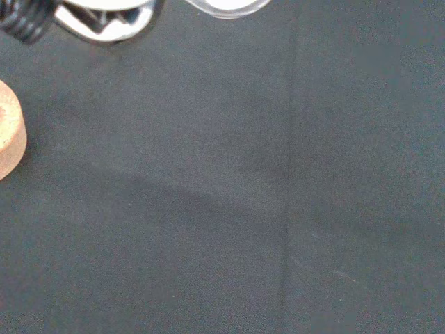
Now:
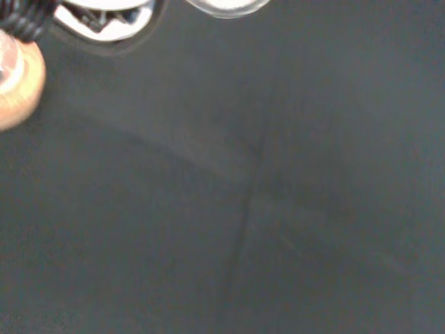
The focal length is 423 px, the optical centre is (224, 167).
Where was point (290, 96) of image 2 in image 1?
[314, 112]
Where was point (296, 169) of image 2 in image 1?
[337, 189]
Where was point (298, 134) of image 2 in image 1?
[332, 151]
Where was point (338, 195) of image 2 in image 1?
[399, 213]
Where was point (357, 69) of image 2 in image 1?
[387, 75]
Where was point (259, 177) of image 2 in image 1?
[293, 203]
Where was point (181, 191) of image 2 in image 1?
[199, 231]
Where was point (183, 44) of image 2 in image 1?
[183, 79]
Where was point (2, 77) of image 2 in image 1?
out of view
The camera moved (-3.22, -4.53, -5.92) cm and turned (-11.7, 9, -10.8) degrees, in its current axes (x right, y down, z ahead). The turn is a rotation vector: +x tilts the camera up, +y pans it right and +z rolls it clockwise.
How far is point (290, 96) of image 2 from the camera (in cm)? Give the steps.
Same point in image 1: (314, 112)
Lens distortion: small
Without the rotation = (314, 112) rotated by (11.7, -9, 10.8) degrees = (266, 36)
Shift in y = 36 - 96 = -60 px
Pixels from centre = 36 - 167 = -131 px
Depth = (focal length * move down - pixels from centre * move ahead) / shift = (423 * (-4.53) - (-131) * (-5.92)) / (-60) = (-1916.19 - 775.52) / (-60) = -2691.71 / (-60) = 44.9 cm
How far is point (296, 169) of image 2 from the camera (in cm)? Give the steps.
Same point in image 1: (337, 189)
Lens distortion: small
Without the rotation = (337, 189) rotated by (11.7, -9, 10.8) degrees = (271, 117)
Shift in y = 117 - 169 = -52 px
Pixels from centre = 117 - 167 = -50 px
Depth = (focal length * move down - pixels from centre * move ahead) / shift = (423 * (-4.53) - (-50) * (-5.92)) / (-52) = (-1916.19 - 296) / (-52) = -2212.19 / (-52) = 42.5 cm
